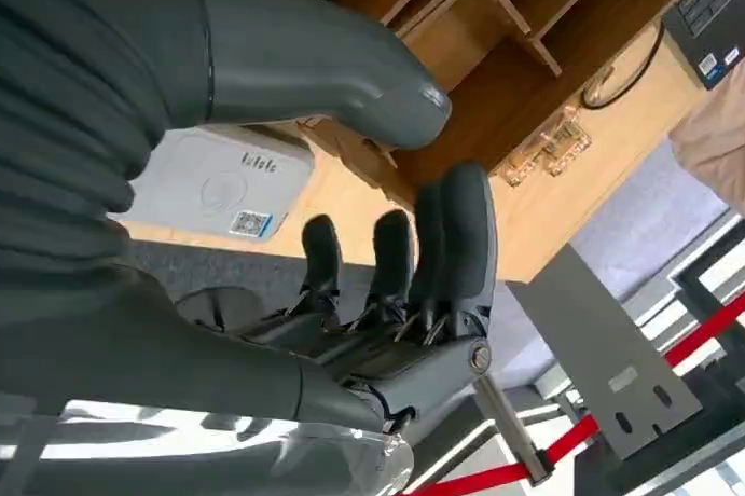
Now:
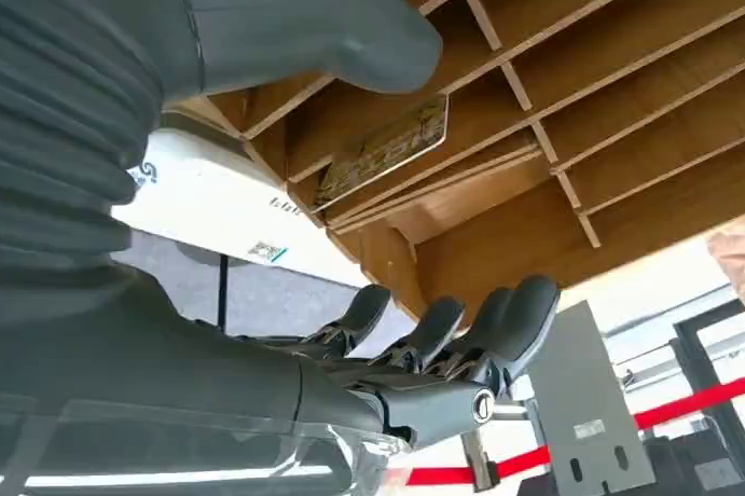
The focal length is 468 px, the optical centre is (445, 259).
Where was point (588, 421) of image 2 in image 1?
[619, 372]
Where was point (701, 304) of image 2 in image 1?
[694, 250]
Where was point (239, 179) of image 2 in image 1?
[204, 135]
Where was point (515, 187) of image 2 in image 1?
[469, 59]
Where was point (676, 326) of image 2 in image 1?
[676, 278]
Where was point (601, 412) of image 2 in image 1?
[629, 359]
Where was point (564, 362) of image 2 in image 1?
[579, 324]
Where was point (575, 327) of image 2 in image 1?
[579, 287]
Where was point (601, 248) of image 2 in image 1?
[564, 75]
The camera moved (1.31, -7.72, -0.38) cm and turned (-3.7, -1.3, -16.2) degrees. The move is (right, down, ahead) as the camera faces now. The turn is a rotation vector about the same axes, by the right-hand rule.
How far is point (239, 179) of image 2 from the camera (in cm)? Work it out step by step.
Match in image 1: (204, 135)
Lens distortion: small
Corrected for the turn = (204, 135) rotated by (3.7, 1.3, 16.2) degrees = (260, 42)
Parallax in y = 42 - 179 = -137 px
Pixels from centre = 42 - 259 = -217 px
Depth = (focal length · move down - pixels from centre · move ahead) / parallax = (468 · (-7.72) - (-217) · (-0.38)) / (-137) = (-3612.96 - 82.46) / (-137) = -3695.42 / (-137) = 27.0 cm
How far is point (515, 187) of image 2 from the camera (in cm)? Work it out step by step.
Match in image 1: (469, 59)
Lens distortion: small
Corrected for the turn = (469, 59) rotated by (3.7, 1.3, 16.2) degrees = (541, 39)
Parallax in y = 39 - 187 = -148 px
Pixels from centre = 39 - 259 = -220 px
Depth = (focal length · move down - pixels from centre · move ahead) / parallax = (468 · (-7.72) - (-220) · (-0.38)) / (-148) = (-3612.96 - 83.6) / (-148) = -3696.56 / (-148) = 25.0 cm
